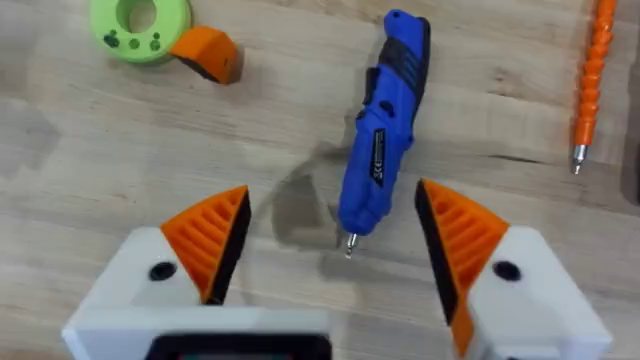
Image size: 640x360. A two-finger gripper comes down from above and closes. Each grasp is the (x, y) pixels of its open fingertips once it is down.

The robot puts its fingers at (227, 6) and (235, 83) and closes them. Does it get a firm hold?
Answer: No

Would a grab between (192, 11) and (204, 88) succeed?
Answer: Yes

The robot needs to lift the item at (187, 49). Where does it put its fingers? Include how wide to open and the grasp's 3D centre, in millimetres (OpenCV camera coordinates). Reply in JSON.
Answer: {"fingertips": [[186, 9], [220, 89]], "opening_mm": 70, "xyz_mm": [-99, -102, 298]}

